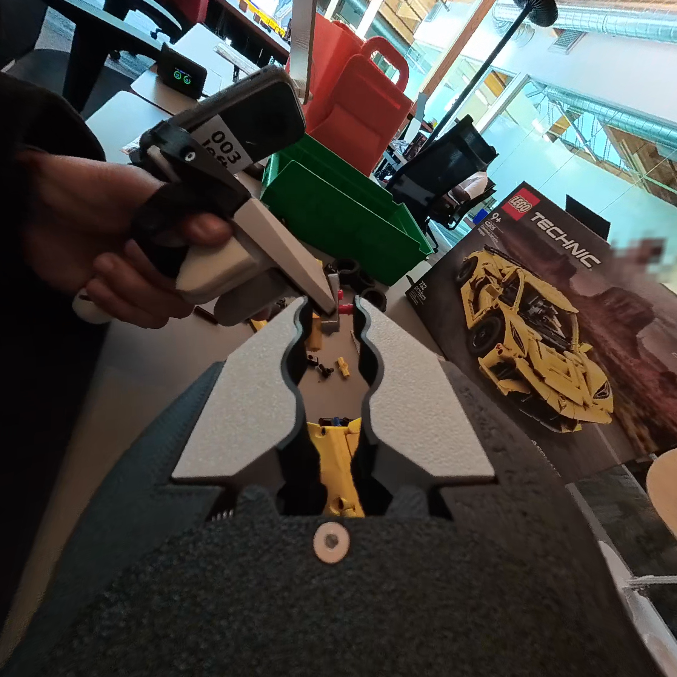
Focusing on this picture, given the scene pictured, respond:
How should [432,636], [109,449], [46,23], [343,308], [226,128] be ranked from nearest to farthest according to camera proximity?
[432,636] → [343,308] → [109,449] → [226,128] → [46,23]

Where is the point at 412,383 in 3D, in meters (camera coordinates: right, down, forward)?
(0.021, 0.013, 0.087)

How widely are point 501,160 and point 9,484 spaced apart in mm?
6083

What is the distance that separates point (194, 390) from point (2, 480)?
0.13 meters

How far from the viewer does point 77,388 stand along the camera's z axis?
17.8cm

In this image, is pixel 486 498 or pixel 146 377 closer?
pixel 486 498

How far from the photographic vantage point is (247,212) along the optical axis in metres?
0.14

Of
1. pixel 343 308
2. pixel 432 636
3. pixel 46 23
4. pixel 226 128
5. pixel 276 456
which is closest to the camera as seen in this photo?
pixel 432 636

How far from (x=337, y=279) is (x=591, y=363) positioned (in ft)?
1.31

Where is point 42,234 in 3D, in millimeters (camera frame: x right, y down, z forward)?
(-169, -59, 171)

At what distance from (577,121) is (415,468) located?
6.10 metres

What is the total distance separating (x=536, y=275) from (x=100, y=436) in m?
0.52

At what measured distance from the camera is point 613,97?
3650 mm

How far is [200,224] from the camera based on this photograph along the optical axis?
0.466ft

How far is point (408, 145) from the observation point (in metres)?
3.15

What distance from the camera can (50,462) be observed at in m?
0.15

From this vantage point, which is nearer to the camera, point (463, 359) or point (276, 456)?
point (276, 456)

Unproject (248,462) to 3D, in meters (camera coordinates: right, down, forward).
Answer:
(-0.019, 0.027, 0.066)

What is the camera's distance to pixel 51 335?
0.595ft

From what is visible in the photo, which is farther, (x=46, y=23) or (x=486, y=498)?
(x=46, y=23)

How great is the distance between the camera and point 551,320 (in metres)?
0.42

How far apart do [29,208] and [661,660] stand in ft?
2.21

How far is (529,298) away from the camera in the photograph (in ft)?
1.46
